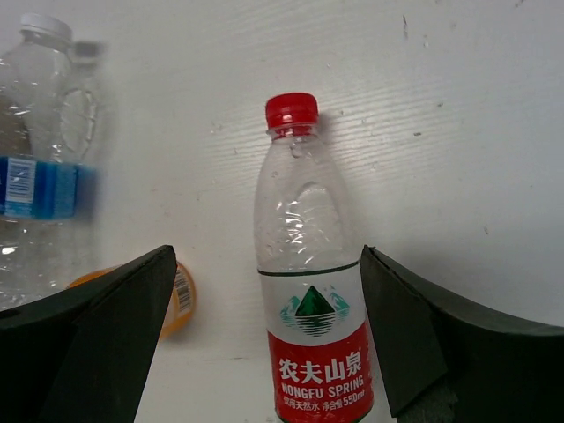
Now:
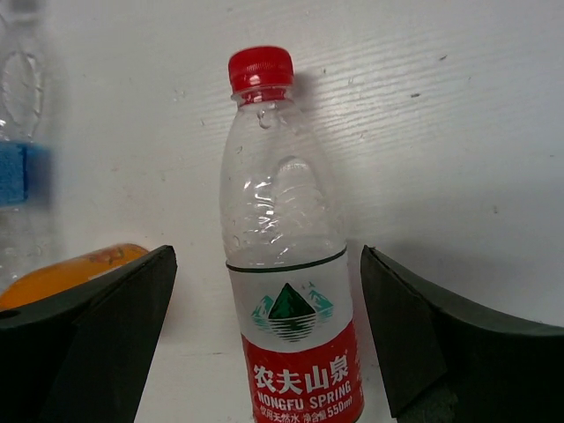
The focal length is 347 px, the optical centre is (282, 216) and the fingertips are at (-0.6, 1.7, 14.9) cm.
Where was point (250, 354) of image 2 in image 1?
[276, 349]
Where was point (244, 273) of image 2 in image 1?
[275, 277]
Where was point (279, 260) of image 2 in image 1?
[305, 266]
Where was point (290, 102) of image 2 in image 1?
[314, 137]
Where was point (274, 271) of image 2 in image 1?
[301, 275]
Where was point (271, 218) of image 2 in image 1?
[300, 231]
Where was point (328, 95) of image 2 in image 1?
[344, 132]
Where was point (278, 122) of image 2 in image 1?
[304, 152]
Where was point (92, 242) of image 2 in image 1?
[128, 254]
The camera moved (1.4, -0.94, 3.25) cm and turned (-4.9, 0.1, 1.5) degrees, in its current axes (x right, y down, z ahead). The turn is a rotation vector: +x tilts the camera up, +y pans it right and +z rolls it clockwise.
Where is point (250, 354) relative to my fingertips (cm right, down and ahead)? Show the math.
In image 1: (276, 349)
Lens distortion: small
Corrected for the turn = (276, 349) rotated by (4.9, -0.1, -1.5) degrees = (279, 316)
Shift in y = 316 − 354 = -38 px
Pixels from centre = 316 − 216 = 100 px
Depth = (focal length × move down − pixels from centre × move ahead) ÷ shift = (347 × (-0.94) − 100 × 3.25) ÷ (-38) = (-326.18 − 325) ÷ (-38) = -651.18 ÷ (-38) = 17.1 cm
Right of the camera = (x − centre x) × depth ÷ focal length = (250 − 282) × 17.1 ÷ 347 = -1.6 cm
Down from the camera = (y − centre y) × depth ÷ focal length = (354 − 216) × 17.1 ÷ 347 = 6.8 cm
From the fingertips = (right, down, depth) − fingertips = (-1.6, 6.8, 17.1) − (-0.6, 1.7, 14.9) = (-1.0, 5.1, 2.2) cm
Between the fingers? no
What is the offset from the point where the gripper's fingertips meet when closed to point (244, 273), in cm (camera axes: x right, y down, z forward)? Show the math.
In image 1: (275, 277)
Lens distortion: small
Corrected for the turn = (275, 277) rotated by (4.9, -0.1, -1.5) degrees = (276, 247)
Shift in x = 276 − 244 = 32 px
Pixels from centre = 276 − 282 = -6 px
Depth = (focal length × move right − pixels from centre × move ahead) ÷ shift = (347 × 1.4 − (-6) × 3.25) ÷ 32 = (485.8 − (-19.5)) ÷ 32 = 505.3 ÷ 32 = 15.8 cm
Right of the camera = (x − centre x) × depth ÷ focal length = (244 − 282) × 15.8 ÷ 347 = -1.7 cm
Down from the camera = (y − centre y) × depth ÷ focal length = (273 − 216) × 15.8 ÷ 347 = 2.6 cm
From the fingertips = (right, down, depth) − fingertips = (-1.7, 2.6, 15.8) − (-0.6, 1.7, 14.9) = (-1.1, 0.9, 0.9) cm
Between the fingers? maybe
